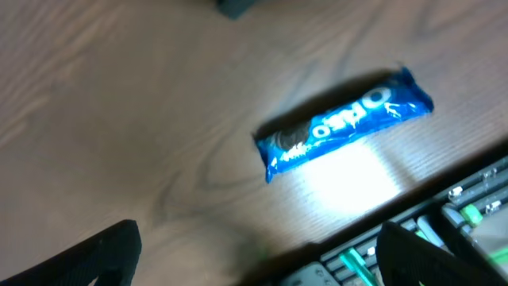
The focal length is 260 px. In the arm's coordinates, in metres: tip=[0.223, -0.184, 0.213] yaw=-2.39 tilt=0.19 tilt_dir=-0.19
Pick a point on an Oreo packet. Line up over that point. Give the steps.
Oreo packet: at (395, 102)
Spot straight below the gripper: (276, 115)
Offset right in the image ≈ 0.115 m
Offset up in the image ≈ 0.027 m
Image right, in the arm's axes = (cos(yaw), sin(yaw)) = (cos(-2.39), sin(-2.39)) = (-0.731, -0.683)
Image up, in the arm's axes = (-sin(yaw), cos(yaw)) = (0.683, -0.731)
Move = offset right × image right + offset up × image up = 0.115 × (-0.731, -0.683) + 0.027 × (0.683, -0.731) = (-0.066, -0.098) m
Target = tip + move = (0.223, -0.184) + (-0.066, -0.098) = (0.157, -0.282) m
Distance to move = √((-0.066)² + (-0.098)²) = 0.118 m
Lined up before the move (within 0.02 m)? 0.118 ≥ 0.02, so no
